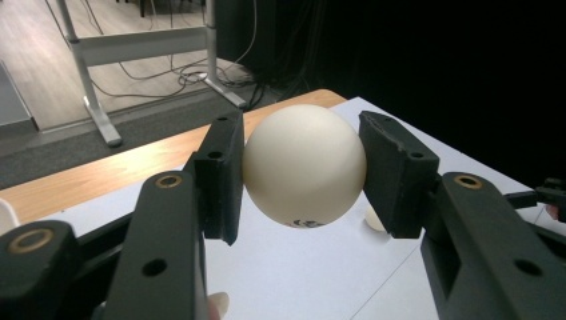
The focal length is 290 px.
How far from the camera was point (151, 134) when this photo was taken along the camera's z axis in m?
1.61

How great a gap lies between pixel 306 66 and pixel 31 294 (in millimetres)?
1719

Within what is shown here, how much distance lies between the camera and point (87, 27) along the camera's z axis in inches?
98.88

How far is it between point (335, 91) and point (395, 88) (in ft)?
1.35

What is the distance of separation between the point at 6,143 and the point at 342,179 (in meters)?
1.89

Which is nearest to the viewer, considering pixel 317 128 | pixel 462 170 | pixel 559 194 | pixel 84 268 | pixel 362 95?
pixel 84 268

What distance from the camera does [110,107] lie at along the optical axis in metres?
1.77

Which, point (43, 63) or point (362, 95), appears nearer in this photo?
point (362, 95)

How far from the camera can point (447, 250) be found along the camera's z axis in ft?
0.25

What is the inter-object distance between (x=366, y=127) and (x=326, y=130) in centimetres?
1.6

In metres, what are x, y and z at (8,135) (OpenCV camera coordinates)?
(-1.364, -0.124, 1.431)

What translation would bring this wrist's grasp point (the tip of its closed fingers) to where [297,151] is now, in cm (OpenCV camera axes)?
(0.0, 0.2, -0.8)

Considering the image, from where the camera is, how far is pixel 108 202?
36.5cm

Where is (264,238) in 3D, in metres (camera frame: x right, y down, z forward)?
(-0.022, 0.094, 0.350)

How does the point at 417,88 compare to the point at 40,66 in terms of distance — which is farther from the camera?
the point at 40,66

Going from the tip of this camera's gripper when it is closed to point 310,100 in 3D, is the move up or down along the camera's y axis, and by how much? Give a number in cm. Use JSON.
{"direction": "up", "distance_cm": 13.8}

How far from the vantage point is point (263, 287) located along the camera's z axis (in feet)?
0.99

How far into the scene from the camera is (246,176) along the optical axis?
105 millimetres

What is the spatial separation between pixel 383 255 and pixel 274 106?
412mm

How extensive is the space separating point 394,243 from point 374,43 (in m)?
1.26

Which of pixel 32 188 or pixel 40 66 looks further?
pixel 40 66

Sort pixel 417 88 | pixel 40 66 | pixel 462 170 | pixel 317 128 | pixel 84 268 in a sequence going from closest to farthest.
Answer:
pixel 84 268
pixel 317 128
pixel 462 170
pixel 417 88
pixel 40 66

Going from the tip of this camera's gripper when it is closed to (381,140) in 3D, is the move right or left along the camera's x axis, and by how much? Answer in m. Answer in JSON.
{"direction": "right", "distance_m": 0.028}

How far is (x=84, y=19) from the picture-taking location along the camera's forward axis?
2.67 metres

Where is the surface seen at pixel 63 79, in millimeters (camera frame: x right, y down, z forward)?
(-1510, -558, 1976)

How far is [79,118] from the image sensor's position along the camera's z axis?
1.65 metres

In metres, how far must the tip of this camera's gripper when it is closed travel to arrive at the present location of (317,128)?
0.01
